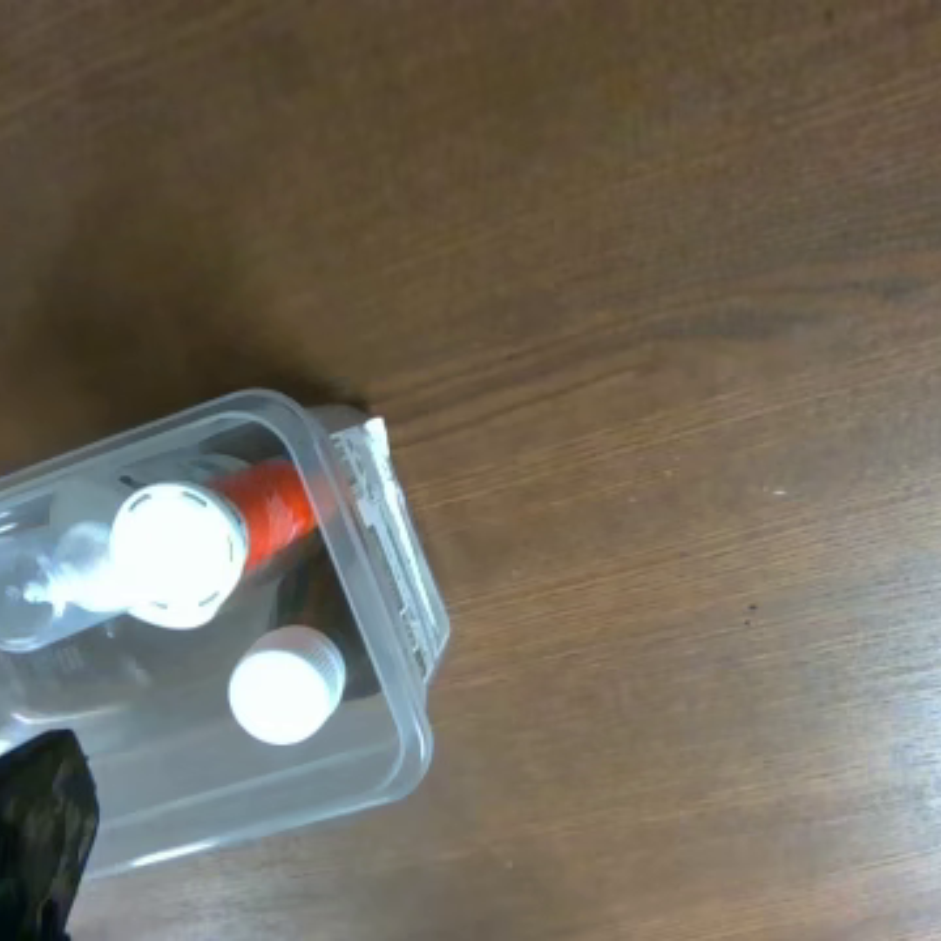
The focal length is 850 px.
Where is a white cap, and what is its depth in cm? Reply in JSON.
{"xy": [288, 675], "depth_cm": 24.1}
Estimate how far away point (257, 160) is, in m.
0.34
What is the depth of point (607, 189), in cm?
31.8
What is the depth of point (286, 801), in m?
0.28
